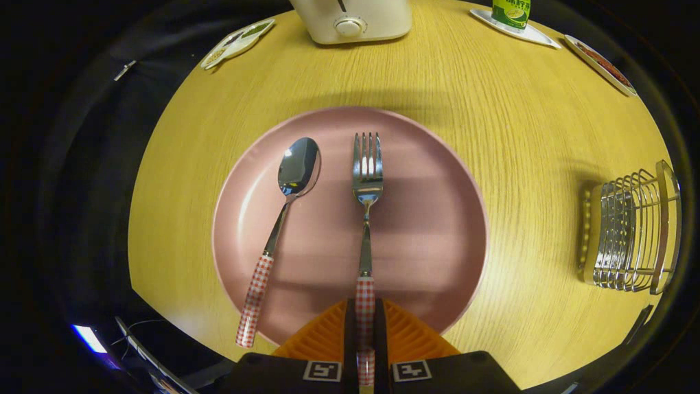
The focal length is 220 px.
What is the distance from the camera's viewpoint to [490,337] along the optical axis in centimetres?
11.2

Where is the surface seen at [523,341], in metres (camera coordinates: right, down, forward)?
(0.138, 0.130, 0.100)

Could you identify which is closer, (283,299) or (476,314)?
(476,314)

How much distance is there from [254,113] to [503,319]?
12.92 inches

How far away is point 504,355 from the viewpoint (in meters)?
0.102

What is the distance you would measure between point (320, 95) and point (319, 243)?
162mm

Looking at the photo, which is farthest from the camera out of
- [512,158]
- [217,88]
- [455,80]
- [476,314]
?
[217,88]

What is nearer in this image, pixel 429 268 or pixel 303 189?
pixel 429 268

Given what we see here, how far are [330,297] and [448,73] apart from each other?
10.05 inches

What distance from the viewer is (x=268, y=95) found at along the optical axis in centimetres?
22.7

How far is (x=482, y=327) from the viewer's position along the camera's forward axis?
117 mm

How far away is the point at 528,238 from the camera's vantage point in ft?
0.409

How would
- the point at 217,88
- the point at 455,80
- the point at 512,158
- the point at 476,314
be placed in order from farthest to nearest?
the point at 217,88 > the point at 455,80 > the point at 512,158 > the point at 476,314

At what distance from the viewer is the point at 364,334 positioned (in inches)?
3.94

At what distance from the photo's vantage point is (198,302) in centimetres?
19.0

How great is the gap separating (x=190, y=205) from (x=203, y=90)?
9.83 inches

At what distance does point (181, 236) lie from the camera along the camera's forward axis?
0.708 feet

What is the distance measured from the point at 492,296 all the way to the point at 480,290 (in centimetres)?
1.2

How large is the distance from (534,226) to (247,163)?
0.238 metres

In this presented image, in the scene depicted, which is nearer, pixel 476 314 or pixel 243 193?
pixel 476 314

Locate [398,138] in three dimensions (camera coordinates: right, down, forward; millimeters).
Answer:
(35, -51, 160)

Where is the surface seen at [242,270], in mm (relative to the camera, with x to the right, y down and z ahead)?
(-94, 70, 168)

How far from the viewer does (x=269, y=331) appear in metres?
0.135
